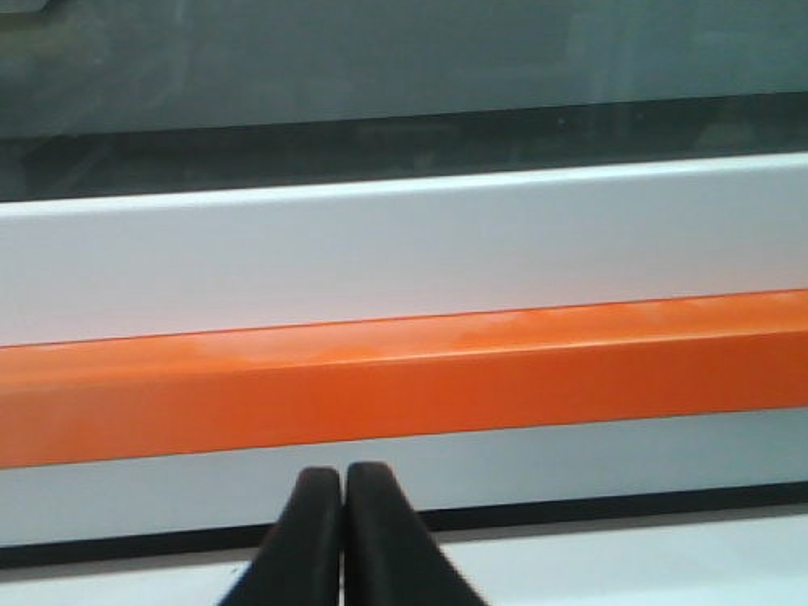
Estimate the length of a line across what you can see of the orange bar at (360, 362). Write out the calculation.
Real size: about 3.0 cm
Opposite edges: (357, 322), (366, 436)
Size in the image = sqrt((366 - 357)^2 + (436 - 322)^2) = 114 px
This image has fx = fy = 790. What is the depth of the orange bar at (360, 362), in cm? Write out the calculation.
Distance from the camera = focal length * real size / size in the image = 790 * 3.0 / 114 = 20.8 cm
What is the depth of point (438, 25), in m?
0.845
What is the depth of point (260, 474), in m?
0.222
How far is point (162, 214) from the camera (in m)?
0.192
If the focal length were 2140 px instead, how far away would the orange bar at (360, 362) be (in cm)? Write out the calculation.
Distance from the camera = focal length * real size / size in the image = 2140 * 3.0 / 114 = 56.3 cm
